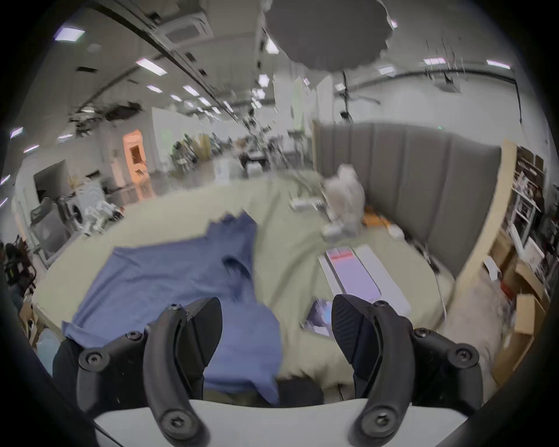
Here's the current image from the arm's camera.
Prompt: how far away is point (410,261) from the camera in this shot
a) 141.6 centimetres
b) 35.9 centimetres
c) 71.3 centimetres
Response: b

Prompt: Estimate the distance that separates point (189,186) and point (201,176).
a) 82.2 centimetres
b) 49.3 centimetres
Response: a

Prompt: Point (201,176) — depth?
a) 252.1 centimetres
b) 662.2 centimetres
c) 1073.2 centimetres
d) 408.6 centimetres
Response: d

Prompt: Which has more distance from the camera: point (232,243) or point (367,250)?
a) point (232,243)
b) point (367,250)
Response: a

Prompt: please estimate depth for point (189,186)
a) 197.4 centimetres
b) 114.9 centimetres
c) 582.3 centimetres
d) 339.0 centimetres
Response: d

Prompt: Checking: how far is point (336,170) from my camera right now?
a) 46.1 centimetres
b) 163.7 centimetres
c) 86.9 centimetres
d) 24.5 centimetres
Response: c

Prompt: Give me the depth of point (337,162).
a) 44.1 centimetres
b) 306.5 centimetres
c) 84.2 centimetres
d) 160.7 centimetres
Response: c

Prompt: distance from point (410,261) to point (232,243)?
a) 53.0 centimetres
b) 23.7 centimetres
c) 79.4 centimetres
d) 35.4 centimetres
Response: a

